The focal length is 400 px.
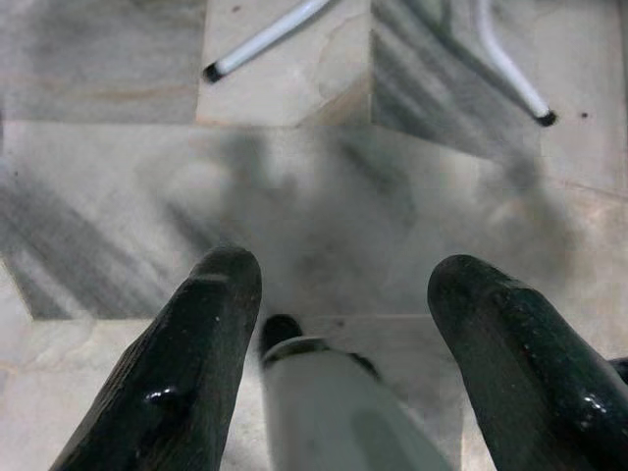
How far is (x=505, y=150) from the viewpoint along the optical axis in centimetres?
70.0

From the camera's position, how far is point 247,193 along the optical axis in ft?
2.137

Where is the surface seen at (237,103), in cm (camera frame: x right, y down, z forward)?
(-13.2, -22.0, 66.7)

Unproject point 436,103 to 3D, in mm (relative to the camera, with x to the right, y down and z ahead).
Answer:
(209, -231, 698)

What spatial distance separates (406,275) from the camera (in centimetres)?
65.7

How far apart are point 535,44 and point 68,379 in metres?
0.974

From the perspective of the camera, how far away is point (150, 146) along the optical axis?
0.649m

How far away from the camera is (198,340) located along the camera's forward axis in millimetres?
61

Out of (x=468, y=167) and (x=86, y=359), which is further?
(x=468, y=167)

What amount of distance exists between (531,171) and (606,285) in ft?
0.768

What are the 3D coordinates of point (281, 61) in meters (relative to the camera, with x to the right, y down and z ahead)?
(-0.061, -0.297, 0.681)

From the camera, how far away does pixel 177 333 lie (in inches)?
2.43

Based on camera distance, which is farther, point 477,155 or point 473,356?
point 477,155

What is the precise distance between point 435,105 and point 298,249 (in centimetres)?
34.8

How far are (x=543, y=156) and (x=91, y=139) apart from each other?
0.767 meters

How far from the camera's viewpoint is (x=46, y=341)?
0.602 meters

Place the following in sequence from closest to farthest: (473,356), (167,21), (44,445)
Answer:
(473,356), (44,445), (167,21)

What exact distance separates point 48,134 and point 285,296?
462 mm

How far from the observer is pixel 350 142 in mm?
675

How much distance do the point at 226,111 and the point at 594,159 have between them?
0.652 meters

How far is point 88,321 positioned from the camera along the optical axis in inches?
23.97

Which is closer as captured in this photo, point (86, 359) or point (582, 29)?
point (86, 359)

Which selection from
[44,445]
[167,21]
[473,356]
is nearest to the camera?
[473,356]
